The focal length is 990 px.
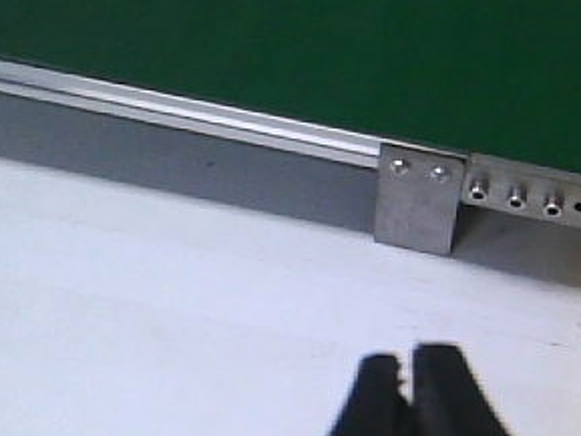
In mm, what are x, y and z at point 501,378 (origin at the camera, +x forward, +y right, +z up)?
(391, 84, -64)

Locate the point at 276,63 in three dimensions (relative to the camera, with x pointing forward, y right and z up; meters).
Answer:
(0.390, -0.006, 0.061)

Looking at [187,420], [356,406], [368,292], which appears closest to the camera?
[356,406]

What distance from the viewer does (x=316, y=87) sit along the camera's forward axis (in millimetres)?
383

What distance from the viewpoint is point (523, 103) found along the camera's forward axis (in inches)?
14.82

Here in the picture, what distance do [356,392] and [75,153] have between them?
0.38 meters

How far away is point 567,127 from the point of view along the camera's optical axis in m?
0.37

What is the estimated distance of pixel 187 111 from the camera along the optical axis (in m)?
0.38

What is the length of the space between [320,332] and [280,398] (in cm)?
3.2

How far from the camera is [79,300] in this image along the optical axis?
0.42 m

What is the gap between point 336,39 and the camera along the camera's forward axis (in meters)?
0.40

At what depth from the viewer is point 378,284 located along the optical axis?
0.42m

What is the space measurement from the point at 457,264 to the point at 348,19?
114 mm

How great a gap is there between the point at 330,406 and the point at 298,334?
3.3 cm

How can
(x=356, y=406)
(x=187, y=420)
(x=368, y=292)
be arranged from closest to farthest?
1. (x=356, y=406)
2. (x=187, y=420)
3. (x=368, y=292)

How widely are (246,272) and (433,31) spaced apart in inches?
5.01

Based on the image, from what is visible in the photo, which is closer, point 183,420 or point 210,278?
point 183,420

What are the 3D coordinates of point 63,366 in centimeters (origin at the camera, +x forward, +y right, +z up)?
(40.2, -8.7, -5.7)

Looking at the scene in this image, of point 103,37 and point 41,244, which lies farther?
point 41,244

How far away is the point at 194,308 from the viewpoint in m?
0.41

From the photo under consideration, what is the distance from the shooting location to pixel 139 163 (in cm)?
45.4

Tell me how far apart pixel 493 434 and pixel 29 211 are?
1.229ft

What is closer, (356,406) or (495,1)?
(356,406)
